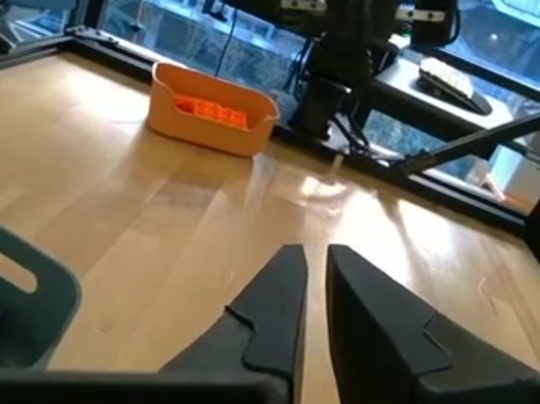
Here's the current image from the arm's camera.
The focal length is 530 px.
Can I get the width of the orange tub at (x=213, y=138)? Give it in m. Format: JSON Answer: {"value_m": 0.141}
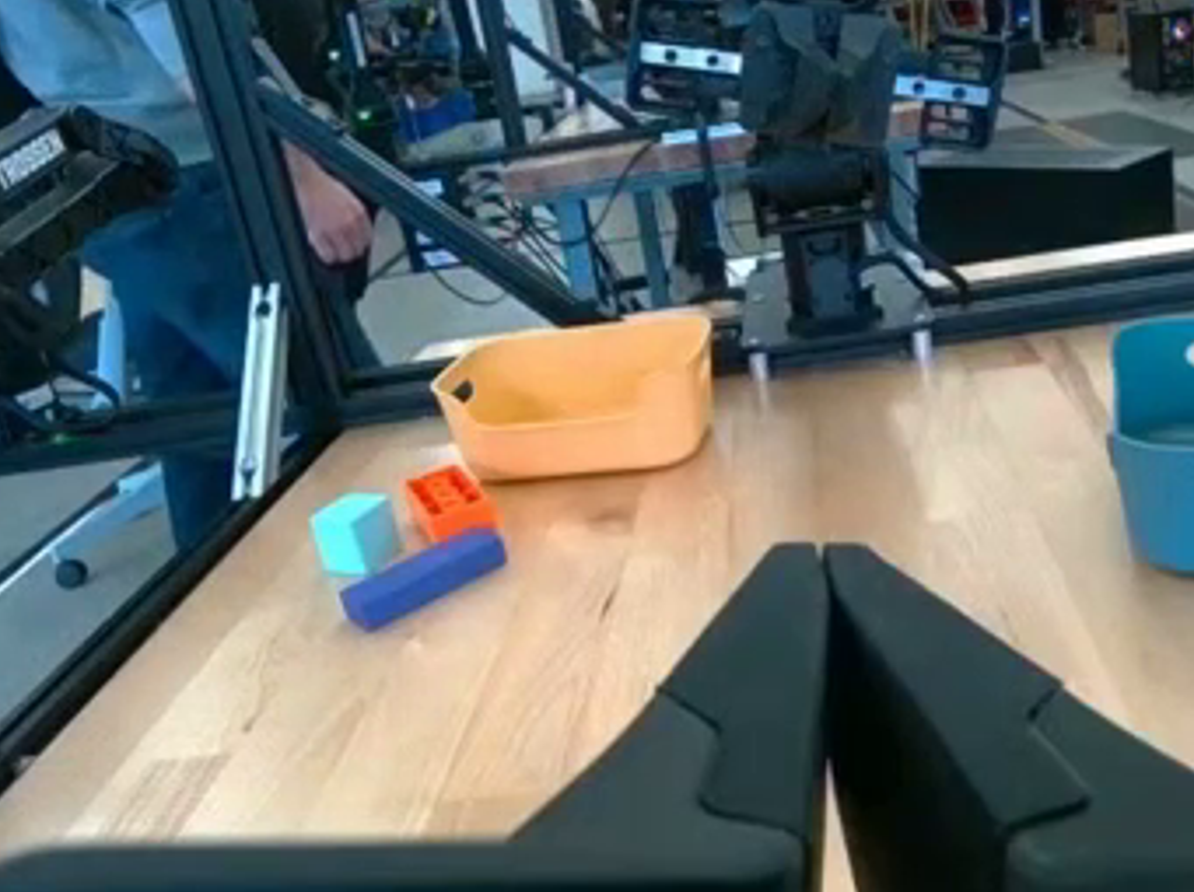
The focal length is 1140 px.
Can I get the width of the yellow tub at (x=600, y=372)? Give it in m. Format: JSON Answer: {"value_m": 0.149}
